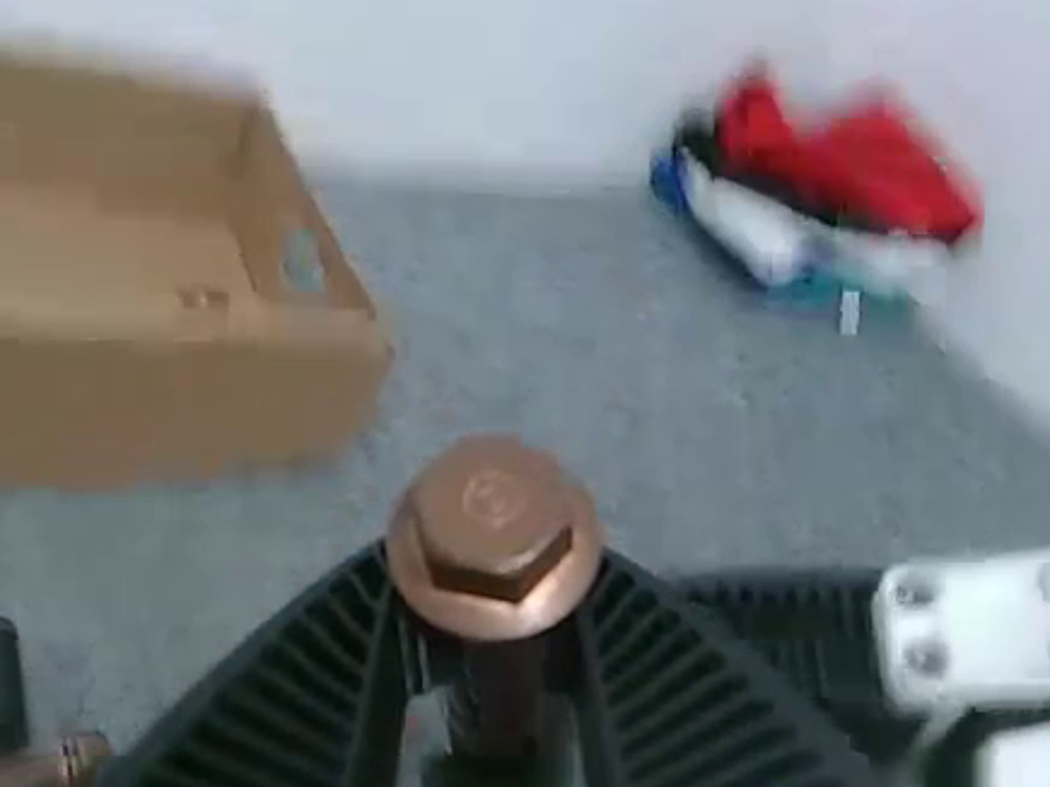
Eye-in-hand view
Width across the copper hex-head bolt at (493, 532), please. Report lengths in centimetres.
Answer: 2.1
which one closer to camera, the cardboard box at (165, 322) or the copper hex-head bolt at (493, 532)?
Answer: copper hex-head bolt
